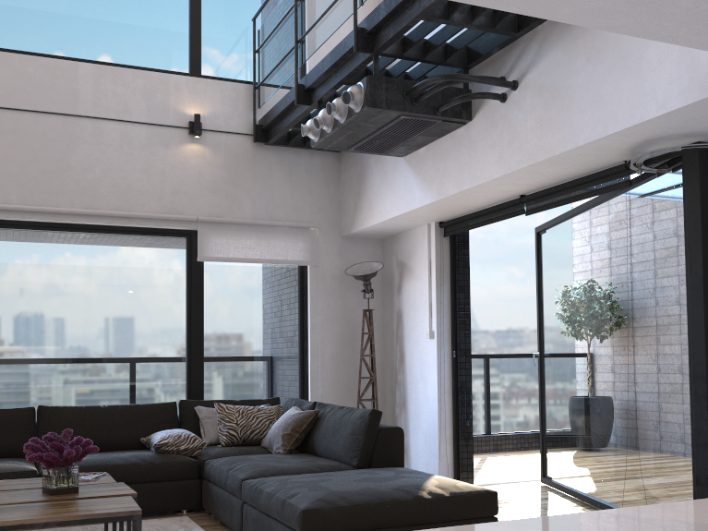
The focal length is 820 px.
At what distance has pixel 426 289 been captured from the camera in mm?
6494

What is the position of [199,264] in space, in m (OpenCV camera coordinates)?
(-1.25, 0.00, 6.72)

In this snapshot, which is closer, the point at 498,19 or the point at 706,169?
the point at 706,169

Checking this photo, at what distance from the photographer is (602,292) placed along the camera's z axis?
5305 mm

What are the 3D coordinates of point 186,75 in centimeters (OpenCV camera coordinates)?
(-136, -155, 686)

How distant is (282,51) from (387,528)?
13.2 ft

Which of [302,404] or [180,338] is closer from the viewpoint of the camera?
[302,404]

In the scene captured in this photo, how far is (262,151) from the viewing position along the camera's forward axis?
22.9 feet

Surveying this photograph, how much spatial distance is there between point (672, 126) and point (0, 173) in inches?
186

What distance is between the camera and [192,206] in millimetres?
6702

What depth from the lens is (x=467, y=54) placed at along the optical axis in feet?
16.9

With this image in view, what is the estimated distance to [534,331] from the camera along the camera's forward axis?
43.7 meters

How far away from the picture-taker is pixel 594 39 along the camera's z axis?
410 cm

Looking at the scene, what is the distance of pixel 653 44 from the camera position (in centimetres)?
372

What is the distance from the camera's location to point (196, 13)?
6.95 metres

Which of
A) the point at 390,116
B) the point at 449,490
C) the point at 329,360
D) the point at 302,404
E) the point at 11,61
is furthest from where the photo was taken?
the point at 329,360

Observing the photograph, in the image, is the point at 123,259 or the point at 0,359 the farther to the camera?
the point at 123,259

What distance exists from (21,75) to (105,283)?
166 cm

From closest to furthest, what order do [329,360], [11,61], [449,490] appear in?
[449,490]
[11,61]
[329,360]

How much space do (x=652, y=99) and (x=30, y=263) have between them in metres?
4.62

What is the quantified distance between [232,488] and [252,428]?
121cm

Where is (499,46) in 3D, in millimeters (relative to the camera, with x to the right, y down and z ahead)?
(855, -1278, 4848)

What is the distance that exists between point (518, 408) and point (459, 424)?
288 centimetres
